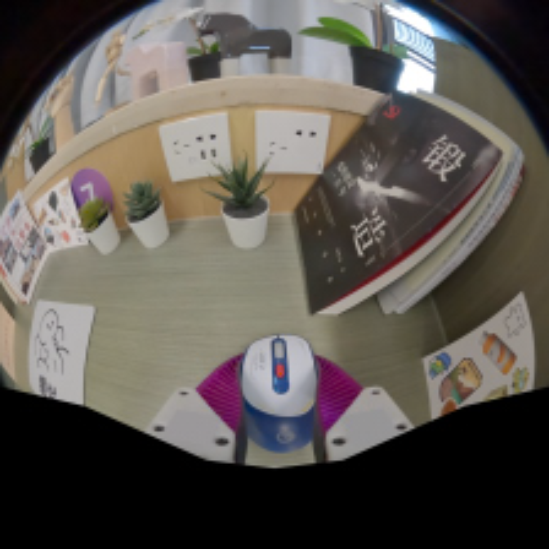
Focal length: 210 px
Report the depth value at the surface at <388, 261>. (in centimetres) Number only.
14.7
What's the depth of the surface at <202, 427> in this frame? (in centimetres) Number only.
6.8
Distance from camera to the surface at <118, 278> minus distance to the surface at <415, 363>: what is it? (in centimetres) Number only.
6.3
Less than 20 cm between the lens and the surface at <297, 187>? Return a boolean.
false
Camera distance of the surface at <425, 405>? (in centimetres) Number only.
15.6
Camera distance of the surface at <275, 275>? (in centimetres) Number only.
25.7
Estimate, in the real 3D scene, the distance from the surface at <202, 427> to the surface at <297, 187>. (in centimetres) Number only.
29.4
